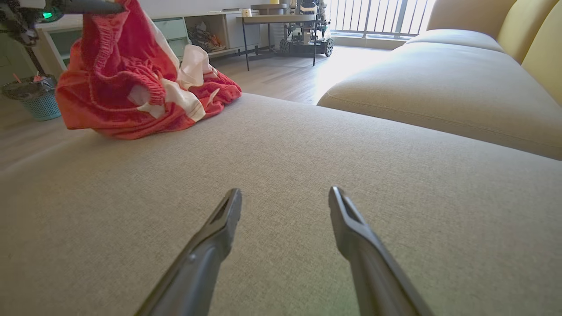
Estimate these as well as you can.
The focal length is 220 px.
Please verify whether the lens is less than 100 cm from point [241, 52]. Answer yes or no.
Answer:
No
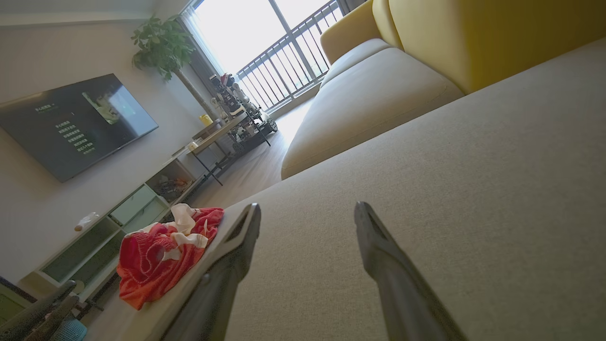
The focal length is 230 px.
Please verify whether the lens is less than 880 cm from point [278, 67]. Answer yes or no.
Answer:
Yes
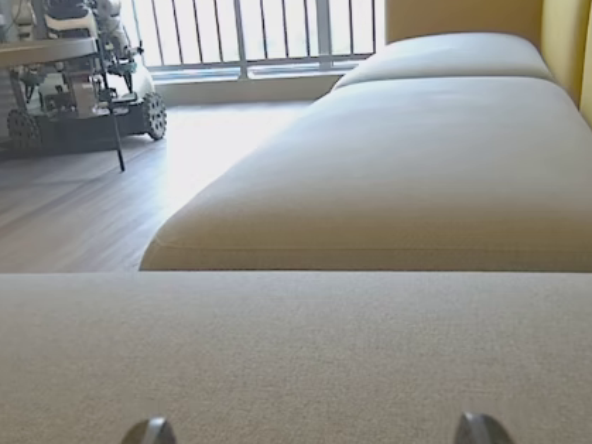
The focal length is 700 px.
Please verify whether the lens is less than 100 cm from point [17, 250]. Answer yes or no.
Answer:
No
